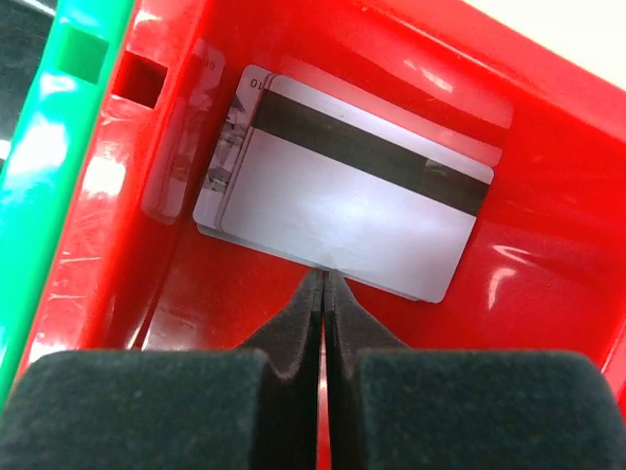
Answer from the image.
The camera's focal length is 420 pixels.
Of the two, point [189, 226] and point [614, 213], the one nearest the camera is point [614, 213].
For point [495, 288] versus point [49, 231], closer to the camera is point [49, 231].
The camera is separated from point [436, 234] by 14.6 centimeters.
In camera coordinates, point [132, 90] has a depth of 6.7 centimeters.
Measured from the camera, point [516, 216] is 13.3 centimeters away.
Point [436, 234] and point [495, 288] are 2.7 centimeters apart.
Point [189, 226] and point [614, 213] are 12.3 centimeters apart.
